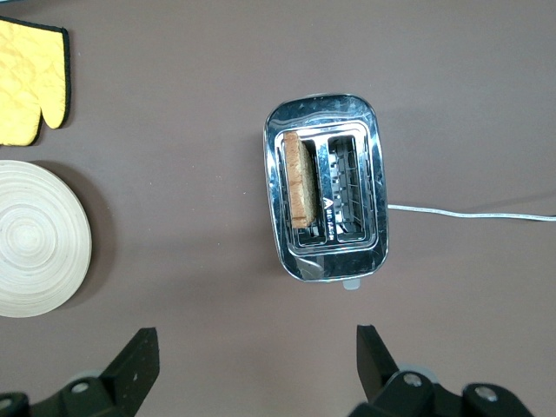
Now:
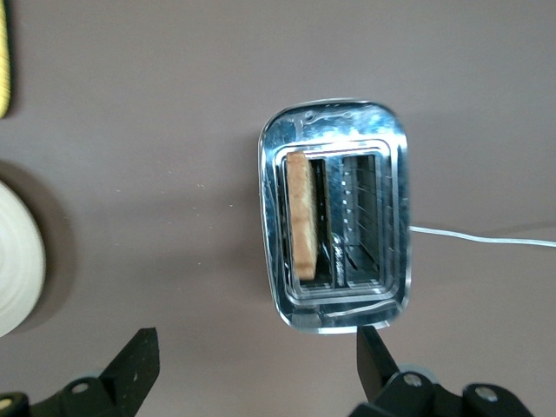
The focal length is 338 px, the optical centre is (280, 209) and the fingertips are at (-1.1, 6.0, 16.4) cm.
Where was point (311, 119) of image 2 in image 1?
[302, 109]
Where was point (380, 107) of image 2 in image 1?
[356, 98]
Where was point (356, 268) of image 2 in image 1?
[347, 232]
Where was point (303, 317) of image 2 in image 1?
[303, 269]
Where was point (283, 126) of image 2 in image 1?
[281, 115]
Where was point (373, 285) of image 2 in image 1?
[359, 241]
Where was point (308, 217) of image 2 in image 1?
[301, 181]
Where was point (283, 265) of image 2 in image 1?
[285, 226]
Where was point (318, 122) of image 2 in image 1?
[308, 111]
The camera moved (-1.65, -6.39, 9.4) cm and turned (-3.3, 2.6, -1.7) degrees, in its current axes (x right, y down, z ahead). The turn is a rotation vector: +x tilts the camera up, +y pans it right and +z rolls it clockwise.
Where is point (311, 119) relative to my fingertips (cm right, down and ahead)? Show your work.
Match in image 1: (302, 109)
Lens distortion: small
With the camera's turn undone = (302, 109) rotated by (3.3, -2.6, 1.7) degrees = (290, 88)
Parallax in y = 88 - 119 = -31 px
Pixels from centre = 88 - 209 = -121 px
Depth = (focal length * move down - pixels from centre * move ahead) / parallax = (338 * (-6.39) - (-121) * 9.4) / (-31) = (-2159.82 - (-1137.4)) / (-31) = -1022.42 / (-31) = 33.0 cm
Right of the camera: about 3.1 cm
Down from the camera: about -8.9 cm
From the fingertips = (right, down, depth) - fingertips = (3.1, -8.9, 33.0) - (-1.1, 6.0, 16.4) = (4.2, -14.9, 16.6) cm
Between the fingers? no
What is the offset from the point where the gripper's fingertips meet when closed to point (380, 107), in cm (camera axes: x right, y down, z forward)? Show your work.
Match in image 1: (356, 98)
Lens distortion: small
With the camera's turn undone = (356, 98) rotated by (3.3, -2.6, 1.7) degrees = (345, 79)
Parallax in x = 345 - 380 = -35 px
Pixels from centre = 345 - 280 = 65 px
Depth = (focal length * move right - pixels from centre * move ahead) / parallax = (338 * (-1.65) - 65 * 9.4) / (-35) = (-557.7 - 611) / (-35) = -1168.7 / (-35) = 33.4 cm
Right of the camera: about 10.0 cm
Down from the camera: about -10.2 cm
From the fingertips = (right, down, depth) - fingertips = (10.0, -10.2, 33.4) - (-1.1, 6.0, 16.4) = (11.1, -16.2, 17.0) cm
Between the fingers? no
